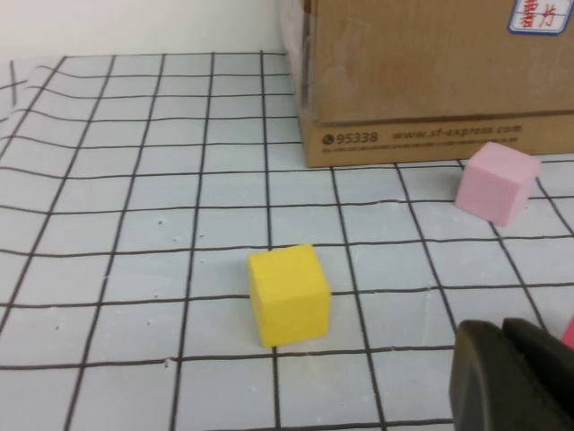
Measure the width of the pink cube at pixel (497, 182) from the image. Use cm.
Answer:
4.6 cm
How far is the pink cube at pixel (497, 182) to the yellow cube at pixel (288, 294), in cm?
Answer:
16.5 cm
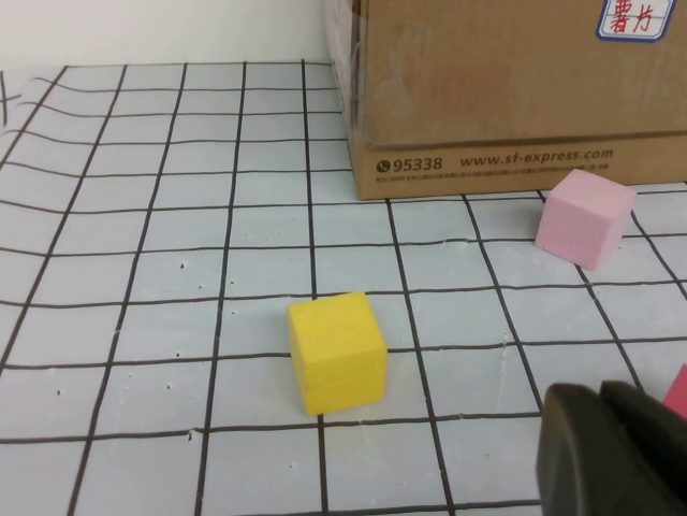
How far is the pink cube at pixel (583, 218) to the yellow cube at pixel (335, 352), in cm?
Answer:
16.5 cm
